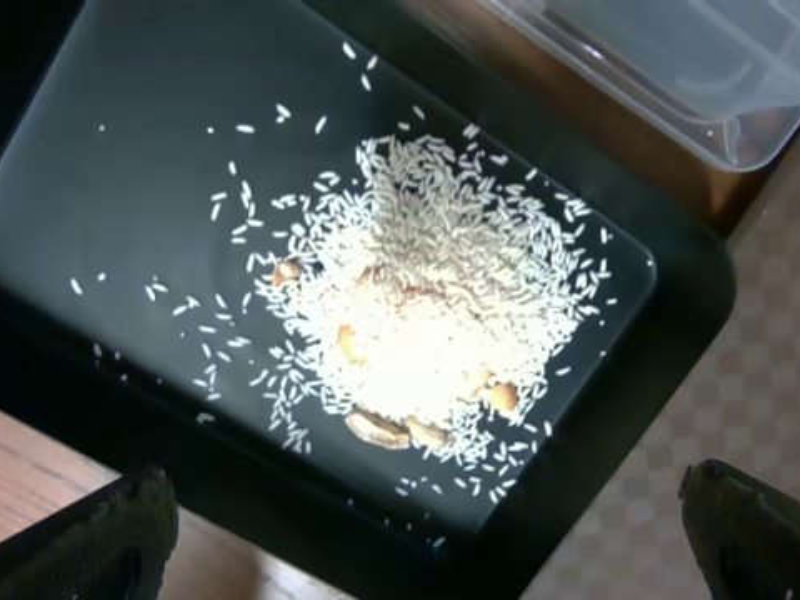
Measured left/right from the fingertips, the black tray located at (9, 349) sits sixteen centimetres left.
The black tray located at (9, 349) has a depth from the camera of twenty-one centimetres.
